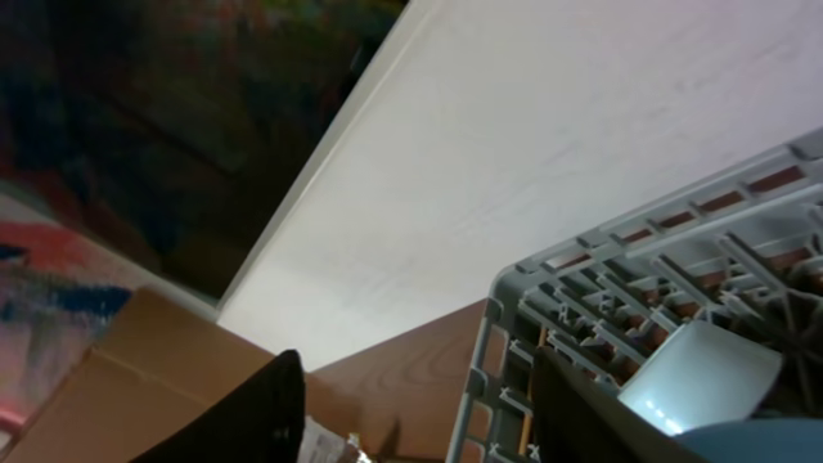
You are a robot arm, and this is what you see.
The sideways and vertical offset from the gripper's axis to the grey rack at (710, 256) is 278mm right and 110mm down.
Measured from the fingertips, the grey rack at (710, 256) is 401mm away.
